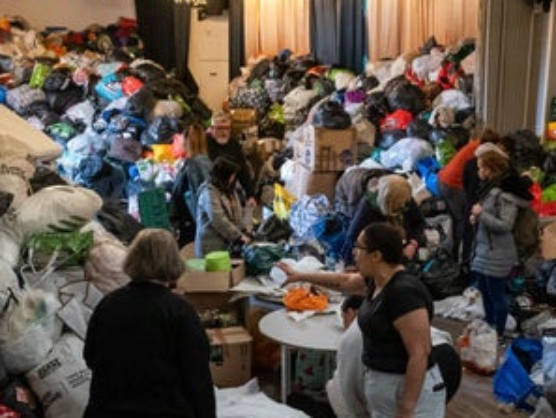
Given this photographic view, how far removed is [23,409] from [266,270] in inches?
77.2

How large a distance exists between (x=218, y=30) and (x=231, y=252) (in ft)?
31.2

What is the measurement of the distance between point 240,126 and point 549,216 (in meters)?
3.22

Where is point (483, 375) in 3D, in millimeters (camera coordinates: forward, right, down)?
(5339, 1307, 1054)

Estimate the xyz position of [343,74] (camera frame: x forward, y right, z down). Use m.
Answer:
(10.55, 0.80, -1.60)

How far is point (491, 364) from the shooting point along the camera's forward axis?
5340mm

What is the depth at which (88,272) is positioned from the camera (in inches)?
160

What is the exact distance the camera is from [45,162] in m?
5.30

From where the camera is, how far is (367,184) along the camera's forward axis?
7.27 metres

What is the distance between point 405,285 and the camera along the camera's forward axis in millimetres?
2852

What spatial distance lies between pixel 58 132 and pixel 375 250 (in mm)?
9097

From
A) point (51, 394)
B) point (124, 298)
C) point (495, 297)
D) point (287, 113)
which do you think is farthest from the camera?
point (287, 113)

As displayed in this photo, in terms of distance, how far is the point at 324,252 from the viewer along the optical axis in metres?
6.05

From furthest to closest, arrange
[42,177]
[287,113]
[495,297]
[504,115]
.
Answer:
[287,113]
[504,115]
[495,297]
[42,177]

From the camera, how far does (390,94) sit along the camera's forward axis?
8913mm

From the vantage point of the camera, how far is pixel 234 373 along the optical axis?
4651mm

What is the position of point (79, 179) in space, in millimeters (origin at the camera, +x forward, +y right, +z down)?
(9388, -2092, -299)

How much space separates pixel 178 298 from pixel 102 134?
28.3 ft

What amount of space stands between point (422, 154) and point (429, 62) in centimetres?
151

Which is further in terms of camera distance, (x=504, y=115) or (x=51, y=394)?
(x=504, y=115)

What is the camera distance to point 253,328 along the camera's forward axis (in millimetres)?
4897

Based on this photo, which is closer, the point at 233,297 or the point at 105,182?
the point at 233,297

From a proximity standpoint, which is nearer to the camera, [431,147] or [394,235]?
[394,235]
